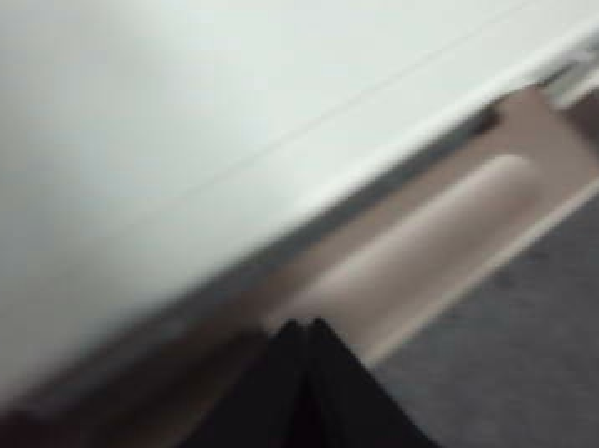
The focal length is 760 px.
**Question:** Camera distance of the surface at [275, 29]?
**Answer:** 12.2 centimeters.

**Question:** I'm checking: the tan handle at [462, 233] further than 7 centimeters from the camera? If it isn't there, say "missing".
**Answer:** Yes.

